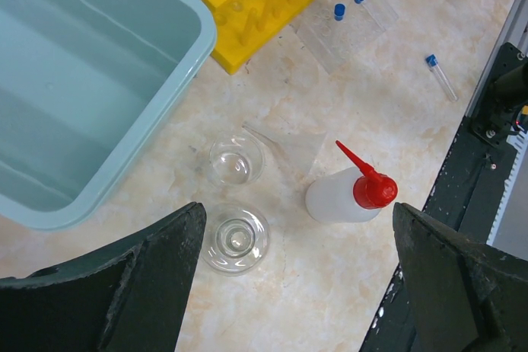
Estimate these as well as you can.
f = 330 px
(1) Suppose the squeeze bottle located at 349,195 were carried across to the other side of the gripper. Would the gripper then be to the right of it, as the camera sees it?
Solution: yes
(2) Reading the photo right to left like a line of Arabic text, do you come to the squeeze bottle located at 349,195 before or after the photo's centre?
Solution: before
